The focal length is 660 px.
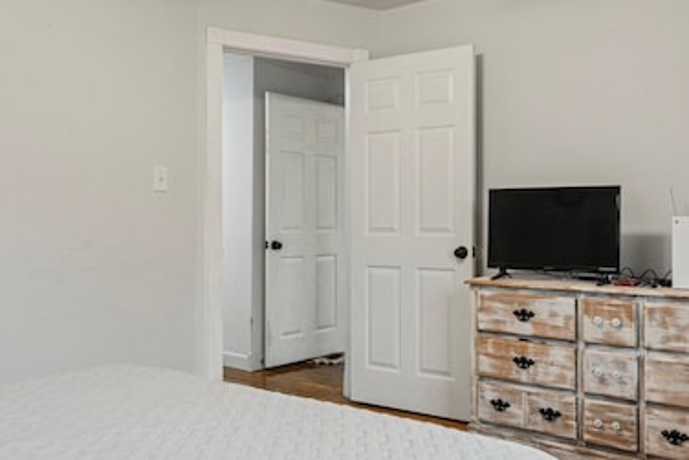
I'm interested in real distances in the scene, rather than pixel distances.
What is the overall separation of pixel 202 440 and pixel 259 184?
3634mm

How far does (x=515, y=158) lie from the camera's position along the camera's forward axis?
11.0 ft

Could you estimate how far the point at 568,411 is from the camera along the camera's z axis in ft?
8.95

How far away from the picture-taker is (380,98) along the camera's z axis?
12.2 feet

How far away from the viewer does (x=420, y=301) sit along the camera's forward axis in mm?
3597

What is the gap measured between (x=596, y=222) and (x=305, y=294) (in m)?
2.61

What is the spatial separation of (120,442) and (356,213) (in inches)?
105

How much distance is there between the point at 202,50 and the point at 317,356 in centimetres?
255

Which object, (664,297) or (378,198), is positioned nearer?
(664,297)

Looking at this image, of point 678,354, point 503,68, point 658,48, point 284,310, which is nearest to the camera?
point 678,354

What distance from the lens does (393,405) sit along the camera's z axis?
3.73 m

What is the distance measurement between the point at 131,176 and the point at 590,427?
2.31 m

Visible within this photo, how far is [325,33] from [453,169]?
1.11 metres

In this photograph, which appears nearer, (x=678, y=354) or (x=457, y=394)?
(x=678, y=354)

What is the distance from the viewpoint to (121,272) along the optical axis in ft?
10.3

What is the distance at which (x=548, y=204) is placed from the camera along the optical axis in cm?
297

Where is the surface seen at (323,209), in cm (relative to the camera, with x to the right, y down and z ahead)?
(-15, -16, 506)

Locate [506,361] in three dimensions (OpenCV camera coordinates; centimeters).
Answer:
(72, 58, 290)

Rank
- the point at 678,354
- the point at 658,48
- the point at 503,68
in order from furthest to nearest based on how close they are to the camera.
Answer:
the point at 503,68 > the point at 658,48 > the point at 678,354

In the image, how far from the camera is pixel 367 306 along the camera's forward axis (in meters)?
3.82

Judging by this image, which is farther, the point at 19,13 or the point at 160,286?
the point at 160,286

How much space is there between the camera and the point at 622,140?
2.99 meters

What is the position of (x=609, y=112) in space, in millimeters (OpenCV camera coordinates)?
(1260, -558, 3028)
